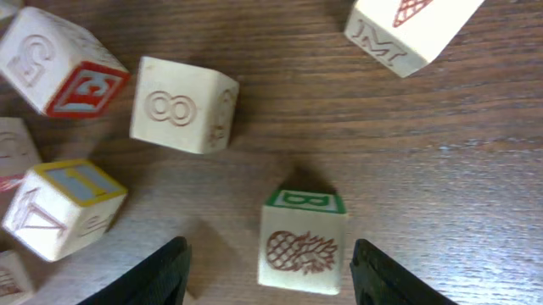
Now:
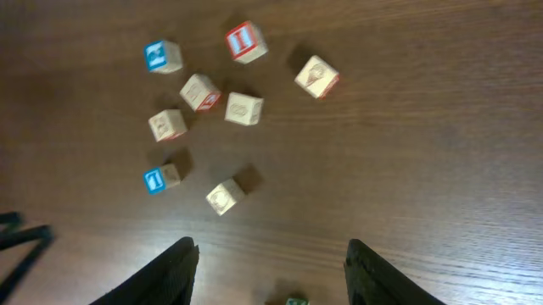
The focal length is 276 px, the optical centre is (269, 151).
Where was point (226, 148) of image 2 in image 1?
[145, 210]
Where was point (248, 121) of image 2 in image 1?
[200, 141]
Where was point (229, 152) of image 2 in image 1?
[154, 218]
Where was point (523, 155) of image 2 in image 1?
out of view
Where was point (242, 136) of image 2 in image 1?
[185, 180]
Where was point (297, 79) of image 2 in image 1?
[357, 3]
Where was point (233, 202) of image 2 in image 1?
out of view
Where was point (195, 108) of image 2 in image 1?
[40, 106]
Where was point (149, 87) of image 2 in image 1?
out of view
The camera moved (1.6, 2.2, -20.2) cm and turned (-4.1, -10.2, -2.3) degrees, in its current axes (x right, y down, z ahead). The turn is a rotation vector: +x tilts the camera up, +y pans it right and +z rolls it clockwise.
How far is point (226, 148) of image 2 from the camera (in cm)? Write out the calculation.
Same point in image 1: (145, 210)
Lens distortion: small
With the camera's turn undone = (145, 210) rotated by (4.1, 10.2, 2.3) degrees = (200, 183)
Shift in y = 183 - 148 = 35 px
Pixels from centre = 183 - 151 = 32 px
Depth = (focal length * move down - pixels from centre * move ahead) / shift = (276 * 2.2 - 32 * (-20.2)) / 35 = (607.2 - (-646.4)) / 35 = 1253.6 / 35 = 35.8 cm
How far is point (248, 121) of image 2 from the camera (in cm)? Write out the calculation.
Same point in image 1: (200, 141)
Lens distortion: small
With the camera's turn undone = (200, 141) rotated by (4.1, 10.2, 2.3) degrees = (251, 120)
Shift in x = 251 - 248 = 3 px, too small to triangulate
Depth ~ 30.4 cm
